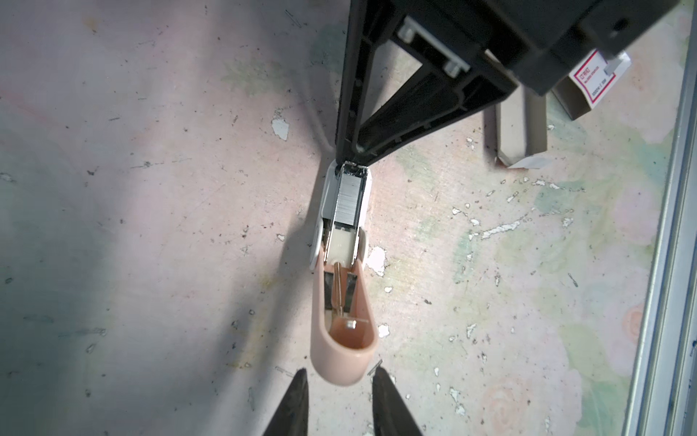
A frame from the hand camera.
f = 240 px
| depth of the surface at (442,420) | 6.4 inches. |
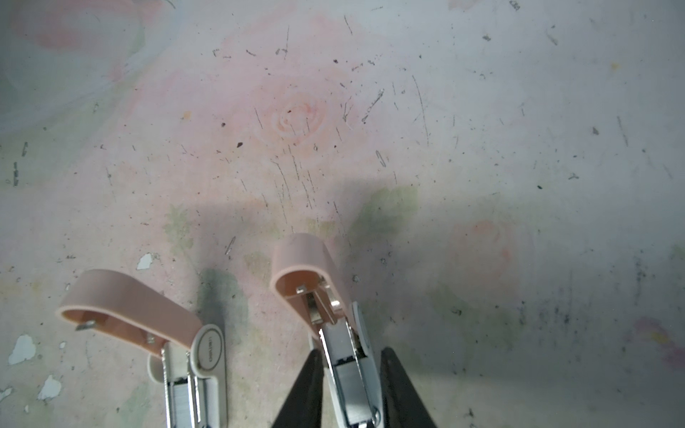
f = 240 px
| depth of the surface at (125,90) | 7.8 inches. |
